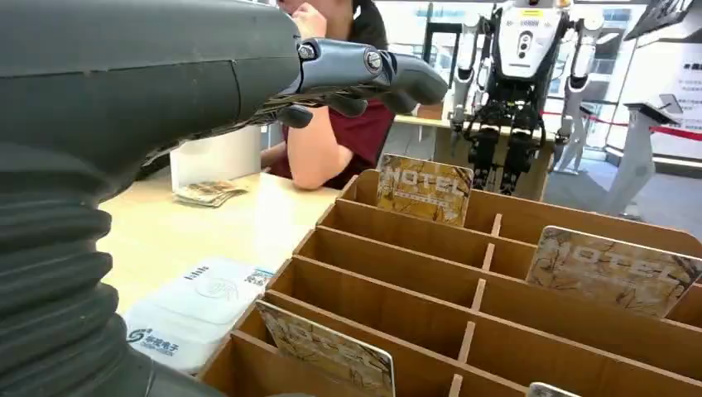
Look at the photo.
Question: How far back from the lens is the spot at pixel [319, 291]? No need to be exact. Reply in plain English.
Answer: That's 8 inches.

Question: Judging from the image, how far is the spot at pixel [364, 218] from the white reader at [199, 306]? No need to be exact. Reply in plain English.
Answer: Estimated: 6 inches.

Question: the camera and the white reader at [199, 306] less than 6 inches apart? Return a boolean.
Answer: false

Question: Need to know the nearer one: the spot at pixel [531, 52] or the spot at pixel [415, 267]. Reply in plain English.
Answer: That's the spot at pixel [415, 267].

